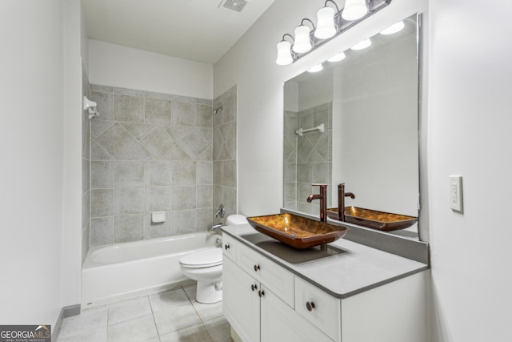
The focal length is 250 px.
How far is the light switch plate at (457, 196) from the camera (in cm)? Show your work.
Edges: (455, 175), (456, 212)
Physical size ≈ 13.2 cm
Size in pixels = √((456 − 455)² + (212 − 175)²) = 37 px
Distance = focal length × physical size ÷ size in pixels = 250 × 13.2 ÷ 37 = 89.2 cm
